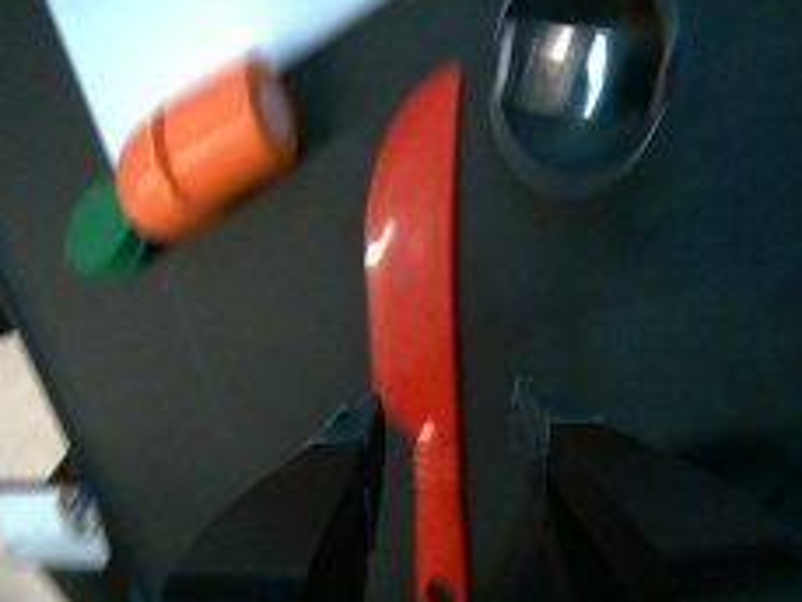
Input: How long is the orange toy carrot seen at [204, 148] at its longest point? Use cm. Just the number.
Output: 7.6
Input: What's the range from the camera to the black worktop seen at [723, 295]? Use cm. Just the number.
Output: 20.3
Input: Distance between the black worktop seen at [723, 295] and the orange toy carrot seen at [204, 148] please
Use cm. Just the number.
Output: 19.8
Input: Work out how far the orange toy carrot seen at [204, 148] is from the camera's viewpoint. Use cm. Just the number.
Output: 20.3
